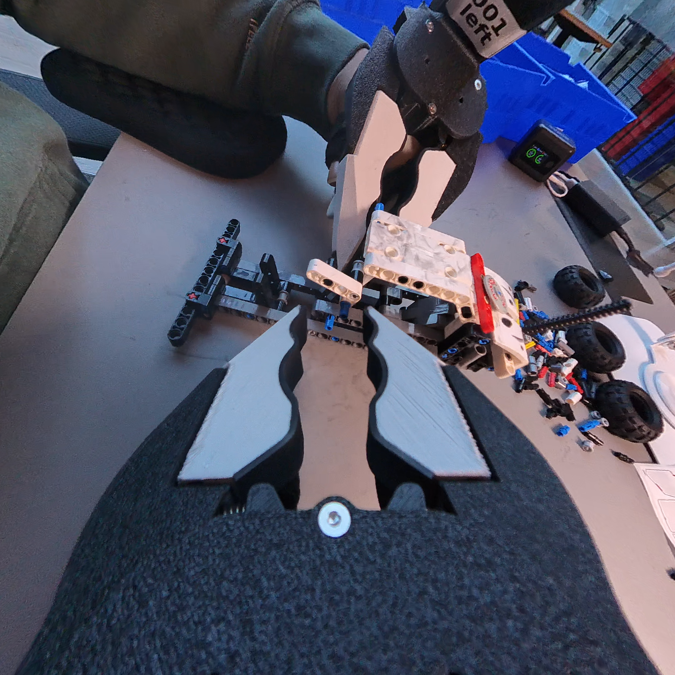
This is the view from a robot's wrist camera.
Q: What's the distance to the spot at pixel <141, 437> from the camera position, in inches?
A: 5.5 inches.
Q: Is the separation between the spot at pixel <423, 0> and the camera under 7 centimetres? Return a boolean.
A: False
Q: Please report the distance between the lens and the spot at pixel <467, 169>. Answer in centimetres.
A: 18.4 centimetres.
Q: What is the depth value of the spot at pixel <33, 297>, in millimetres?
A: 151 millimetres.
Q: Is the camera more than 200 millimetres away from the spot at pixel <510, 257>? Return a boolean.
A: True
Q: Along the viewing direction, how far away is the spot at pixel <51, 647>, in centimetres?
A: 4.1 centimetres.
